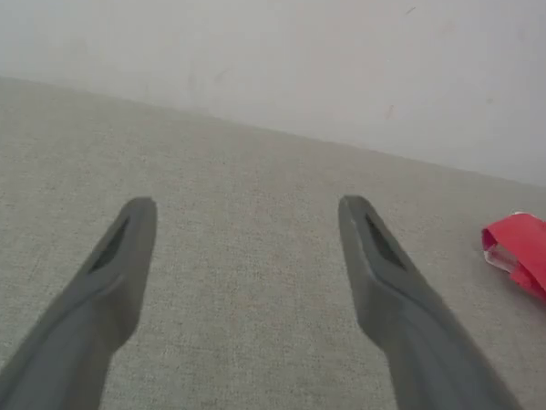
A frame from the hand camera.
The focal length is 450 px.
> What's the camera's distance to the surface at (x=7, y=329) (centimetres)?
Close to 20.3 centimetres.
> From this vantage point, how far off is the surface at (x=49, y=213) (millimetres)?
264 millimetres or so.
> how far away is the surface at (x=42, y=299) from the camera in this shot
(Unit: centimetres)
Roughly 21.8 centimetres.
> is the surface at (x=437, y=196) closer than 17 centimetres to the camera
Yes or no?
no
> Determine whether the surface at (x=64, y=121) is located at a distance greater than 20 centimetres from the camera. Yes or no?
yes
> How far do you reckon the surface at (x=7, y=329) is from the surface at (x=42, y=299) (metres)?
0.019 metres
